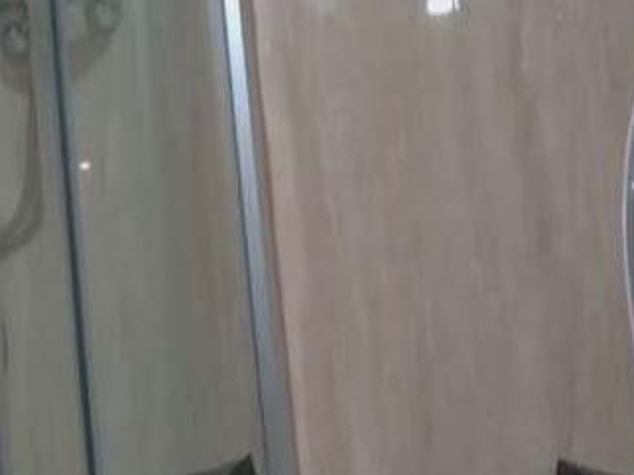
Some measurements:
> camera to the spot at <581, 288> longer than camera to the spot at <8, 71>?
Yep.
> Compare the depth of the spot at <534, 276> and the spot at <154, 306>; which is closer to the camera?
spot at <154, 306>
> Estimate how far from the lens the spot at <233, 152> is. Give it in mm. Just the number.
869
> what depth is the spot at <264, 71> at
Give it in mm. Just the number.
907
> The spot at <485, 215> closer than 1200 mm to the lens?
Yep.
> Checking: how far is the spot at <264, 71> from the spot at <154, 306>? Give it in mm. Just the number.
354
